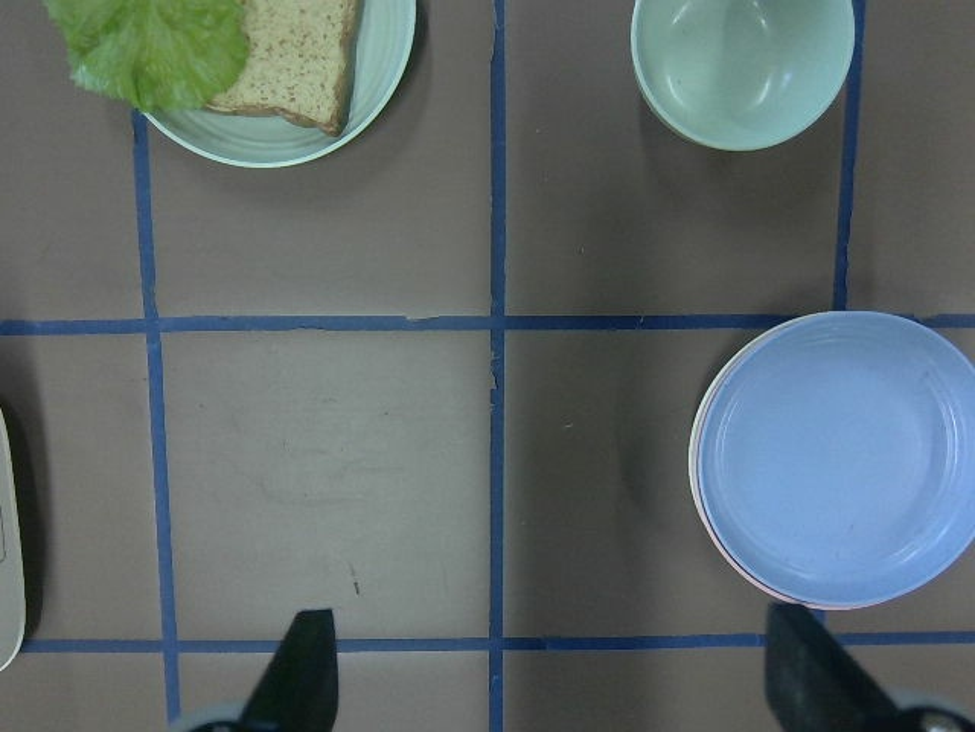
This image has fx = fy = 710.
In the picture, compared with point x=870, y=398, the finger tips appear lower.
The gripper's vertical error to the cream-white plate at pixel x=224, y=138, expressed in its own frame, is 17.4 cm up.
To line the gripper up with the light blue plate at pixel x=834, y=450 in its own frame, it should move 22.9 cm right and 4.0 cm down.
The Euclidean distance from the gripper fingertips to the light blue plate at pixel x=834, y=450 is 41.5 cm.
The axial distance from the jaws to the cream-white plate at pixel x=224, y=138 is 32.8 cm.
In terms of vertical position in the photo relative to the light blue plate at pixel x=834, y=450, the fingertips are further down.
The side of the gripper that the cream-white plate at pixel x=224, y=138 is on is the left.
